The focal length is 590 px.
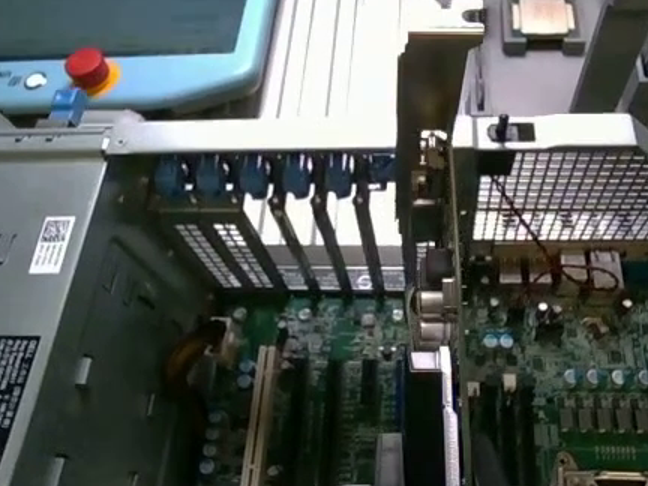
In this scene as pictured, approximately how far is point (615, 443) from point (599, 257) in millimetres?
104

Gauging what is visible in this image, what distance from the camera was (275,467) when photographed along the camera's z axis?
333mm

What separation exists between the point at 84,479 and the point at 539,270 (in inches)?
10.24

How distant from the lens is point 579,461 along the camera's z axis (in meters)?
0.31

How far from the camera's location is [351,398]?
1.144 feet

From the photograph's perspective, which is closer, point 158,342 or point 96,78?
point 158,342

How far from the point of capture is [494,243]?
339 millimetres

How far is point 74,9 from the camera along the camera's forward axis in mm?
525

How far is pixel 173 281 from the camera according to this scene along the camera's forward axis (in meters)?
0.33

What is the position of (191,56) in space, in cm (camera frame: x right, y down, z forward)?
(-10.3, -14.6, 47.0)

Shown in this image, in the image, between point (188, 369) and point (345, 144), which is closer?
point (345, 144)

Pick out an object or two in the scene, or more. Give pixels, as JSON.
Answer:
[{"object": "gpu", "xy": [428, 449]}]

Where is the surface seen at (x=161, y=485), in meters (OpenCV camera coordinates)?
(-0.084, 0.126, 0.318)

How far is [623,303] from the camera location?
33.4 centimetres

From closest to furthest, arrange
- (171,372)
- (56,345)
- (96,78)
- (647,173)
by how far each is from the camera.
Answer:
1. (56,345)
2. (647,173)
3. (171,372)
4. (96,78)

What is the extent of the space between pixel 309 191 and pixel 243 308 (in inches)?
5.12

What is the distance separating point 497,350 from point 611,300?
0.07 meters

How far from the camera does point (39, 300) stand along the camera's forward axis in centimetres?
24.0
